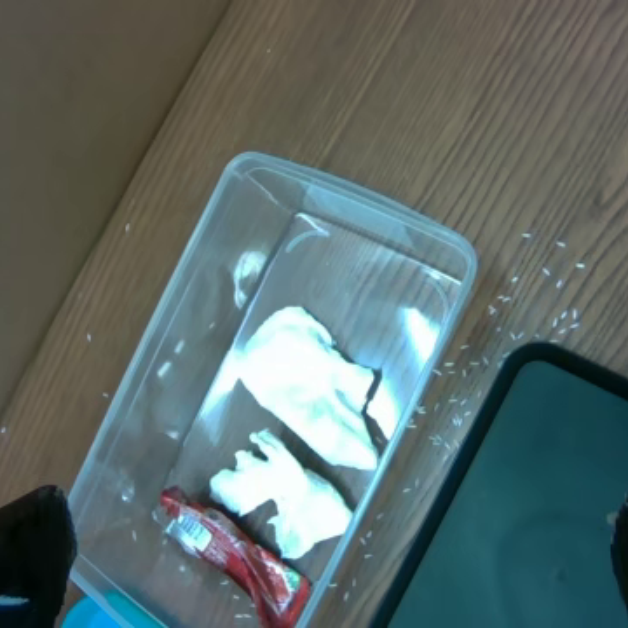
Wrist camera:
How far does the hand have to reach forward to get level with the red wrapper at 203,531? 25.0 centimeters
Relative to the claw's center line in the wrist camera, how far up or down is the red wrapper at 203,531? down 26.1 centimeters
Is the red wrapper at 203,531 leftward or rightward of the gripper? left
